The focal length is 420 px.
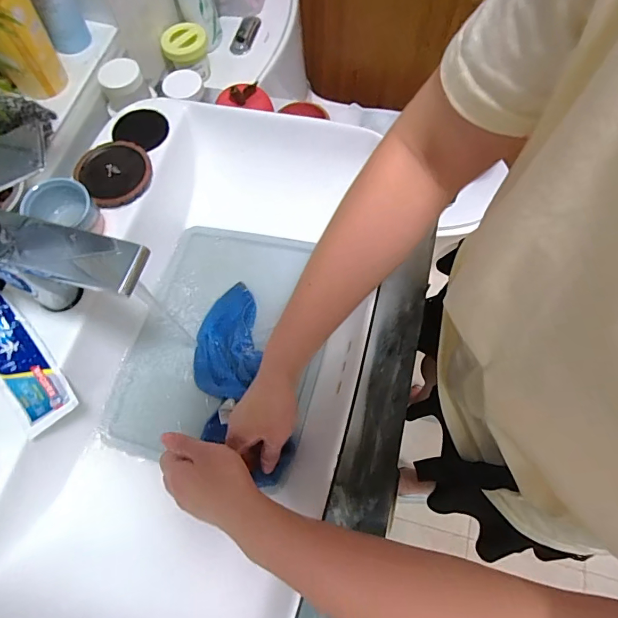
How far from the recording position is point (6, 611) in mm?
362

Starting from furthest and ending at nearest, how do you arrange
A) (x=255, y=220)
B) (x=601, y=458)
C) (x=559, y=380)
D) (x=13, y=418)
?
(x=255, y=220)
(x=13, y=418)
(x=559, y=380)
(x=601, y=458)

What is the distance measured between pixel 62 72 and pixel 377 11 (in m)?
0.857

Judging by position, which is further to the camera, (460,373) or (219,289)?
(219,289)

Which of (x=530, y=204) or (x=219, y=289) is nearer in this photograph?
(x=530, y=204)

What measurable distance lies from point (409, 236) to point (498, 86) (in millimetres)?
126

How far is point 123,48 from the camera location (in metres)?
0.670

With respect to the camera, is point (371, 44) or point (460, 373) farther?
point (371, 44)

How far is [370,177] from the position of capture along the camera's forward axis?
1.063ft

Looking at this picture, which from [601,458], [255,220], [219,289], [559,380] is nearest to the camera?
[601,458]

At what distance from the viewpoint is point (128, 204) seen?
51.4 centimetres

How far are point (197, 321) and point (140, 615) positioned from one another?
31.2 centimetres

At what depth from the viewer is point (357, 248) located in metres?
0.337

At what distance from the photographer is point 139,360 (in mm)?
538

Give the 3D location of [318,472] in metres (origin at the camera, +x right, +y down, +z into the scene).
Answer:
(0.010, 0.173, 0.448)

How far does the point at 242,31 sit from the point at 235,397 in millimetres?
795

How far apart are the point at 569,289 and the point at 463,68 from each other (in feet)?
0.456

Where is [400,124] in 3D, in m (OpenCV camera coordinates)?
(0.065, -0.132, 0.302)

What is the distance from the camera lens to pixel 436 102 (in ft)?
0.919

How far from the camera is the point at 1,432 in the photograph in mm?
411

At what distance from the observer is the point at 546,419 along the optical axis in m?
0.267

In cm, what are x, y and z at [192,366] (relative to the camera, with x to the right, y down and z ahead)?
(-14.6, 7.2, 52.6)

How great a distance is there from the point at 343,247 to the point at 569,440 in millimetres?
199
